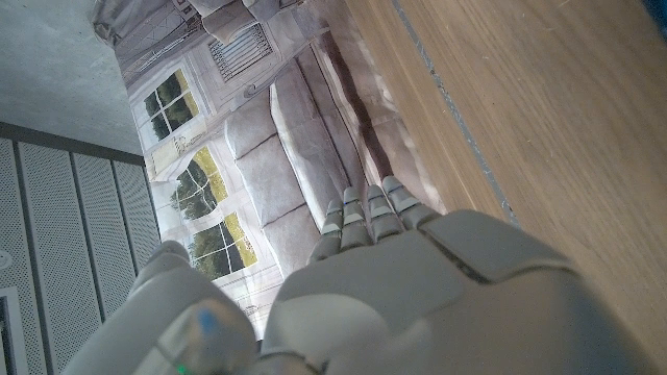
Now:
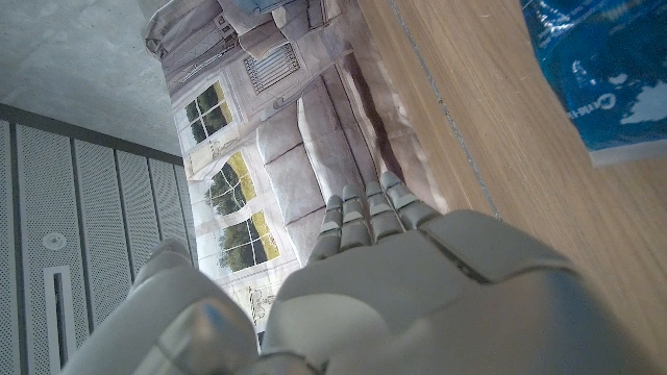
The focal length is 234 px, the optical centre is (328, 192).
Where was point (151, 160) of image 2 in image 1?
[117, 164]
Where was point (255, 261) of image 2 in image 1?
[231, 269]
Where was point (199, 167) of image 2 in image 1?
[163, 166]
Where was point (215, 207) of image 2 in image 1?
[183, 211]
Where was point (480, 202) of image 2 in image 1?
[482, 189]
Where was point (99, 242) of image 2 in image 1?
[54, 257]
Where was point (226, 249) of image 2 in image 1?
[197, 257]
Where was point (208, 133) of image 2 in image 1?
[172, 128]
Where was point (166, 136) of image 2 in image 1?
[131, 136]
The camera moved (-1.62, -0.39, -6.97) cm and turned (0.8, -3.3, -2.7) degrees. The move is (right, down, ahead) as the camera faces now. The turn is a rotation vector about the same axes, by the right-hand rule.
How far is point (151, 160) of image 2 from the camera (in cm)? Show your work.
Same point in image 1: (117, 164)
Lens distortion: small
Corrected for the turn = (117, 164) rotated by (-0.8, 3.3, 2.7) degrees = (142, 159)
Disparity in x = 142 - 151 = -9 px, too small to triangulate
Estimated depth ≈ 161.2 cm
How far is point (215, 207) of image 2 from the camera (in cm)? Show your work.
Same point in image 1: (183, 211)
Lens distortion: small
Corrected for the turn = (183, 211) rotated by (-0.8, 3.3, 2.7) degrees = (200, 207)
Disparity in x = 200 - 215 = -15 px
Pixels from centre = 200 - 328 = -128 px
Depth = (focal length * move right - pixels from centre * move ahead) / disparity = (234 * (-1.62) - (-128) * (-6.97)) / (-15) = (-379.08 - 892.16) / (-15) = -1271.24 / (-15) = 84.7 cm
